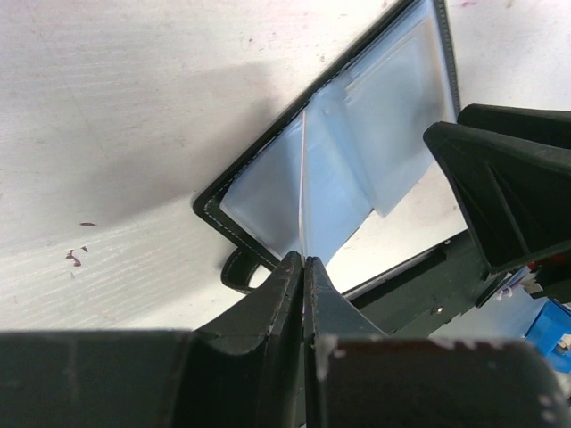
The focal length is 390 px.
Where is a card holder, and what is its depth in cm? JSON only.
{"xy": [362, 113], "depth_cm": 19.2}
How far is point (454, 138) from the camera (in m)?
0.18
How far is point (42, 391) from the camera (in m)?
0.03
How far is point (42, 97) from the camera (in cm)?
11.9
